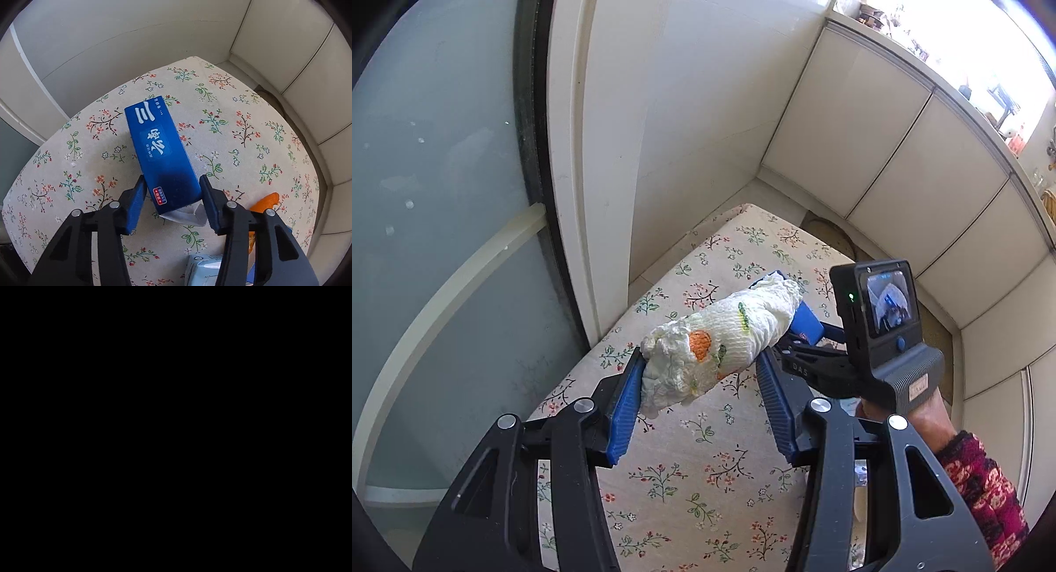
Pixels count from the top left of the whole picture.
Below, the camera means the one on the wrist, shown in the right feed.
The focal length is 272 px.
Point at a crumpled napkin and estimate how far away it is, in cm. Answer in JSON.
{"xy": [722, 343], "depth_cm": 10.3}
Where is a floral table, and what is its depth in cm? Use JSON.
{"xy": [704, 493], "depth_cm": 22.3}
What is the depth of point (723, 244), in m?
0.417
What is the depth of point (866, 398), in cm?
16.1
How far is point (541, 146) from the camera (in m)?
0.103
